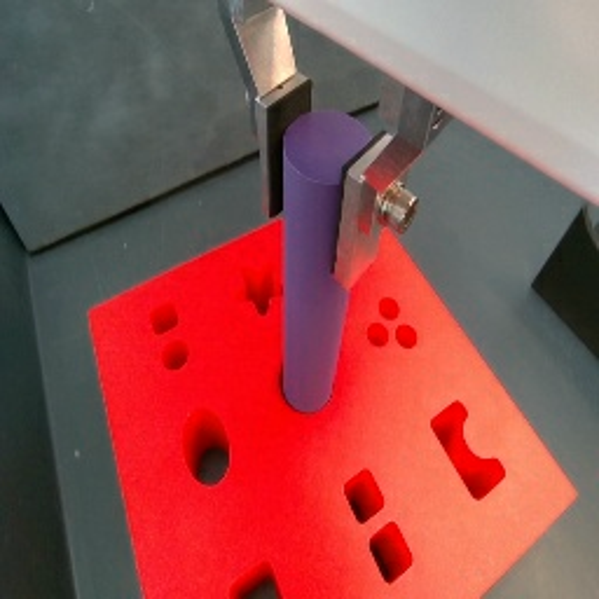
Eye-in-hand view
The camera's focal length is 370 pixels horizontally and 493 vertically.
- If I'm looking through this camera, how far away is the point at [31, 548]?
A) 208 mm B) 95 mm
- A
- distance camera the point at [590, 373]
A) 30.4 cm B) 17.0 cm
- A
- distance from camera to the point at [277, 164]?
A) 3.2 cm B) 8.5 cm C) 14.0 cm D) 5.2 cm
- C
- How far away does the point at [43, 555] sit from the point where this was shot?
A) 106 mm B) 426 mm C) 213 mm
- C
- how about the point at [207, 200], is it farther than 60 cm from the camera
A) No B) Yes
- A
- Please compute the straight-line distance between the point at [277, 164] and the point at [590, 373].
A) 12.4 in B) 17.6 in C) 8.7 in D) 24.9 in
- A
